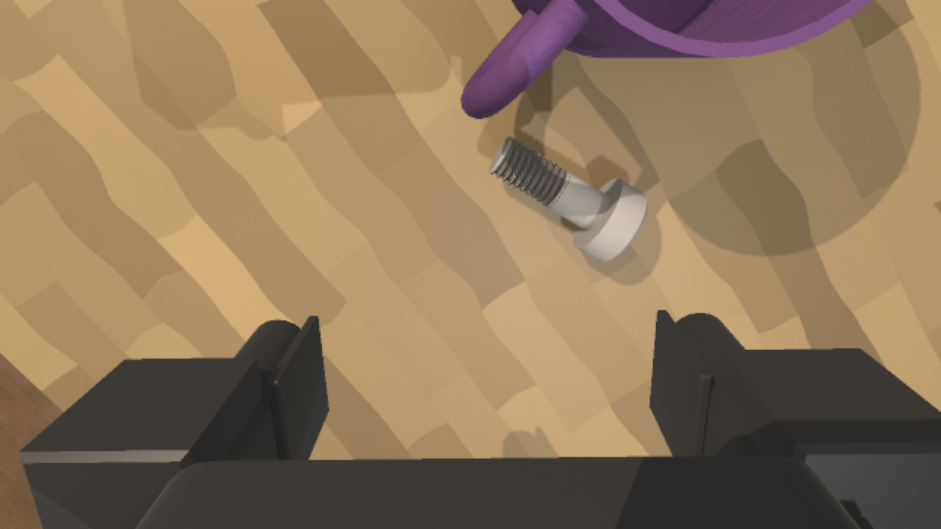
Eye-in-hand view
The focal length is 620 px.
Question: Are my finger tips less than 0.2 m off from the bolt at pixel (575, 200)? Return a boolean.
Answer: True

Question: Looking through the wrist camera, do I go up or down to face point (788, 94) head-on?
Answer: Up.

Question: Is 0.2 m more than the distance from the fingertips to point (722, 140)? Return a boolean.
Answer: True

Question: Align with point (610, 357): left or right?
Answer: Right.

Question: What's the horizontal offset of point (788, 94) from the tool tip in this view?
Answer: Right 0.116 m.

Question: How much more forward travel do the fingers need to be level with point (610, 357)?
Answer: 0.125 m.

